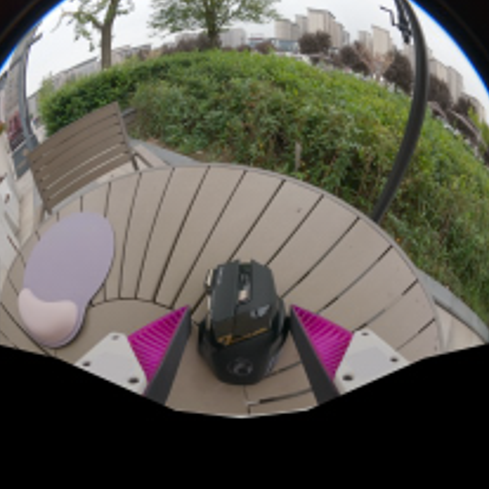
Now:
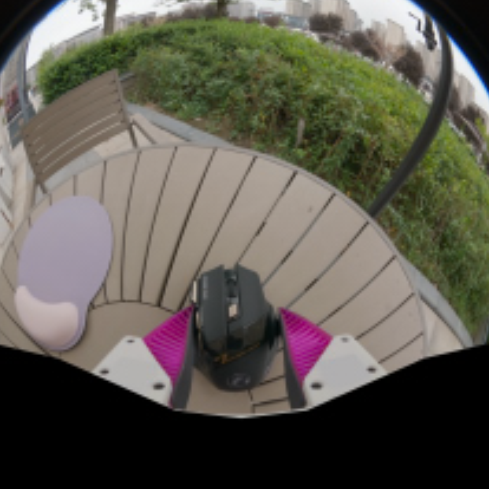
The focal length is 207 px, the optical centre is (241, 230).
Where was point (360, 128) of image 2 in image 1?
[353, 142]
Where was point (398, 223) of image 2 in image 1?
[402, 231]
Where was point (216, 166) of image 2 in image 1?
[209, 181]
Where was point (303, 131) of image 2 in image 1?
[300, 154]
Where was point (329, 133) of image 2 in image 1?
[326, 153]
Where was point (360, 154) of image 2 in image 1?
[357, 169]
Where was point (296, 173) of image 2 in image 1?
[284, 181]
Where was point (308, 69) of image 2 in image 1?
[299, 92]
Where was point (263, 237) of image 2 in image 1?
[254, 237]
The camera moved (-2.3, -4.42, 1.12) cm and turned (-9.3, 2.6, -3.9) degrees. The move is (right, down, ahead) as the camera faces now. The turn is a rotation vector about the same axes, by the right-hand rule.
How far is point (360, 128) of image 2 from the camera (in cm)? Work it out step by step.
In image 1: (353, 142)
Lens distortion: too large to triangulate
Depth by eye: about 97.0 cm
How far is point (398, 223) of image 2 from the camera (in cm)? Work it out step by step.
In image 1: (402, 231)
Lens distortion: too large to triangulate
Depth by eye: about 101.3 cm
